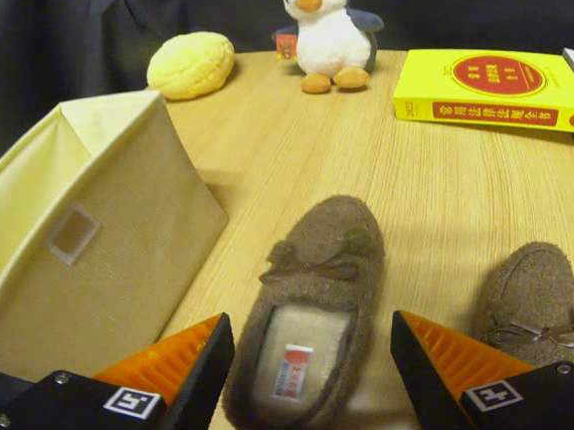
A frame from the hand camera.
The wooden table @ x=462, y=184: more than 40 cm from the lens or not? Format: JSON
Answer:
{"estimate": false}
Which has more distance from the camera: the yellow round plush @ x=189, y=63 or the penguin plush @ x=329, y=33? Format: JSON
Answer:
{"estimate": "yellow round plush"}
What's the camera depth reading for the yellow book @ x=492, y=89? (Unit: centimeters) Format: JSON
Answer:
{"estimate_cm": 31.8}
